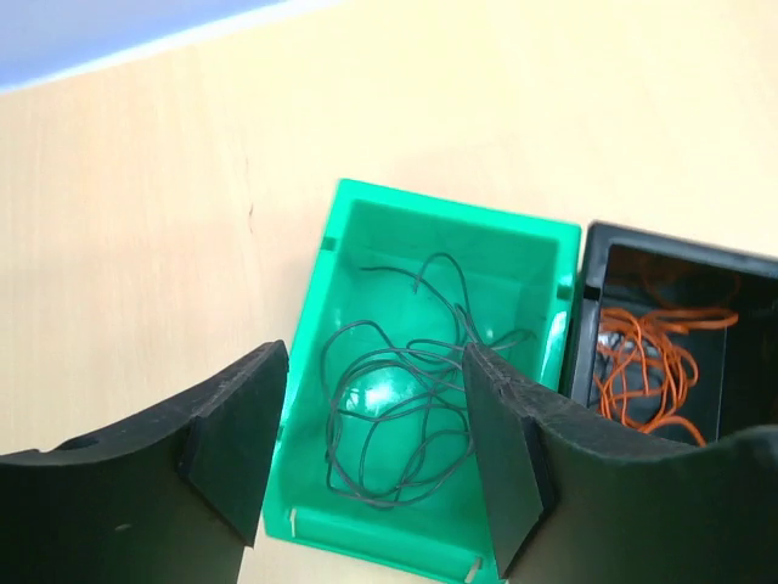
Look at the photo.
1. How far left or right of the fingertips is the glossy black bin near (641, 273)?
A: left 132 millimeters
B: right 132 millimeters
B
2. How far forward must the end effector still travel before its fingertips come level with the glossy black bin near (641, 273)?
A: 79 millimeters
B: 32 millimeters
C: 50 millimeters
A
